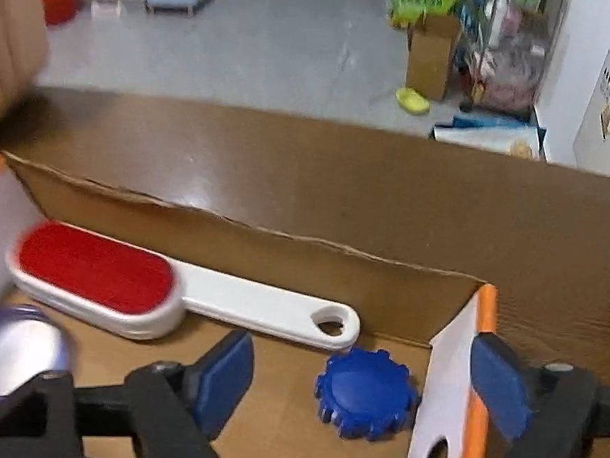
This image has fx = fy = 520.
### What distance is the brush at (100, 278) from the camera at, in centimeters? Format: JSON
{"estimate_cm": 27.5}

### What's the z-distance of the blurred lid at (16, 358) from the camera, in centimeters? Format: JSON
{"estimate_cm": 24.9}

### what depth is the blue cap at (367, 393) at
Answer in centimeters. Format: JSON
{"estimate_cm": 25.7}

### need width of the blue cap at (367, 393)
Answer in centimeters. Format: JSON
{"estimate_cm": 5.5}

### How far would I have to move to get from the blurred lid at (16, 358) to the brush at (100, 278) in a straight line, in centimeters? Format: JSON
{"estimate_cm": 7.5}

